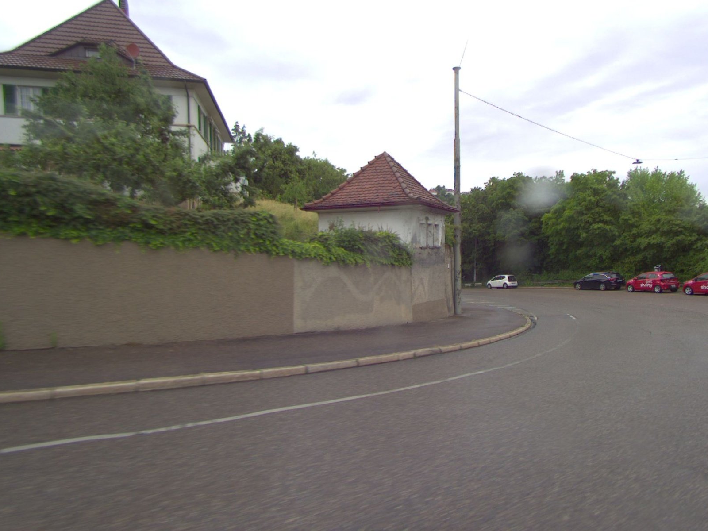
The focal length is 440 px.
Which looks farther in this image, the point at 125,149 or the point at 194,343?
the point at 125,149

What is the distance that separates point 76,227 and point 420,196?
10.2m

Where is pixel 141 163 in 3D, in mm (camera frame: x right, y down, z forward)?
(-5242, -2441, 11190)

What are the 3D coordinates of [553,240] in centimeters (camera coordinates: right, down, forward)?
(2174, -256, 4624)

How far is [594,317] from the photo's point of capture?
56.8ft

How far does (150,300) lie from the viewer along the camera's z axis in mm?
8146

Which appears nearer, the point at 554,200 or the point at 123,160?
the point at 123,160

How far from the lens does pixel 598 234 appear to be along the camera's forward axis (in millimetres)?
40084

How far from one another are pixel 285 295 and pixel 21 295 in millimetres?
4635

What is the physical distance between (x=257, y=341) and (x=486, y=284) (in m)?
43.8

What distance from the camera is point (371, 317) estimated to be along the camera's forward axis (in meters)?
12.4

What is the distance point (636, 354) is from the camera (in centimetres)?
885

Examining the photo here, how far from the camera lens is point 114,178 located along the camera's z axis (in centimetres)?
1211

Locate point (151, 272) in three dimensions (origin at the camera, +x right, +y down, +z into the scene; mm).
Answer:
(-3651, 118, 8170)

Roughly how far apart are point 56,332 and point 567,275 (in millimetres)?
44931

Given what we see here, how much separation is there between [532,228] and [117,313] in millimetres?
47524

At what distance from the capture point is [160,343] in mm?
8131

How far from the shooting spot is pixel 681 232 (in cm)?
3304

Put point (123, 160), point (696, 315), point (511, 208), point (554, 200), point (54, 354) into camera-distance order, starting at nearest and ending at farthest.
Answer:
1. point (54, 354)
2. point (123, 160)
3. point (696, 315)
4. point (554, 200)
5. point (511, 208)

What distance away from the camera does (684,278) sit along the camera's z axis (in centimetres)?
2757

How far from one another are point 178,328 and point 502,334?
331 inches

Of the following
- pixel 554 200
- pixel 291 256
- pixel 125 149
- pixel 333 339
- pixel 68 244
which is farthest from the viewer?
pixel 554 200
